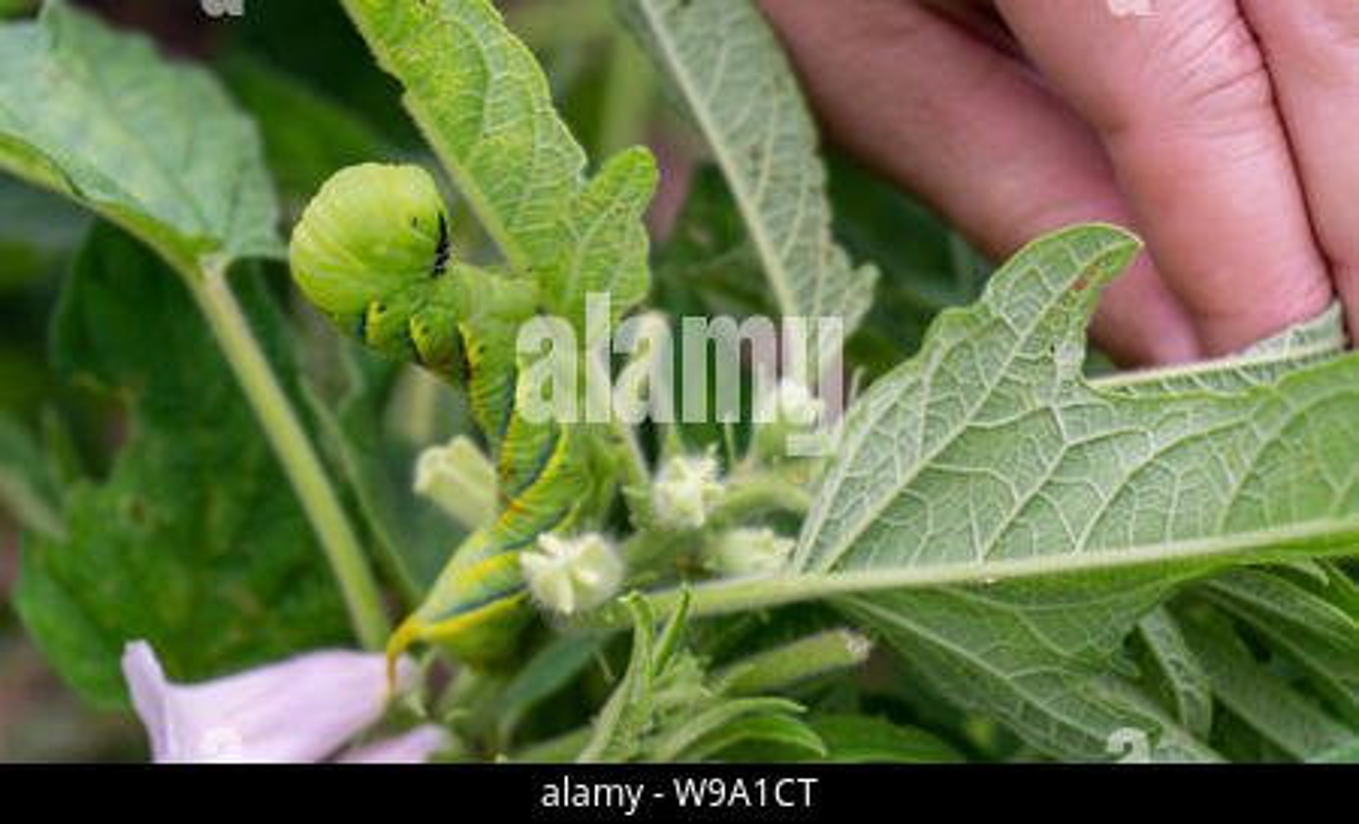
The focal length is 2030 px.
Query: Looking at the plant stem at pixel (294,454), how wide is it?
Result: 0.3 cm wide.
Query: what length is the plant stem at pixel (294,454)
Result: It's about 4.2 cm long.
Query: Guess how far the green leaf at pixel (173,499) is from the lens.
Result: 21.9 cm.
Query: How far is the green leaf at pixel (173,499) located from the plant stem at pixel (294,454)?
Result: About 2.0 cm.
